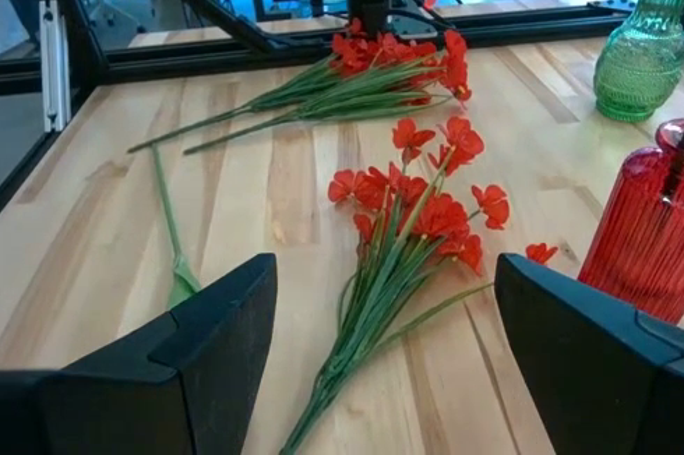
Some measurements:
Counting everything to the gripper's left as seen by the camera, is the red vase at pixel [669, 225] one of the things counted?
no
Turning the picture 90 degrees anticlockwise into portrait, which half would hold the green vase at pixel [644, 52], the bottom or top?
top
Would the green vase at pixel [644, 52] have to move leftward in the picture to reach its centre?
yes
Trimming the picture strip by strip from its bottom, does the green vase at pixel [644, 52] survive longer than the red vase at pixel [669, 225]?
yes
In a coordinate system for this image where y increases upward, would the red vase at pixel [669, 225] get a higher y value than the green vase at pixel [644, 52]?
no
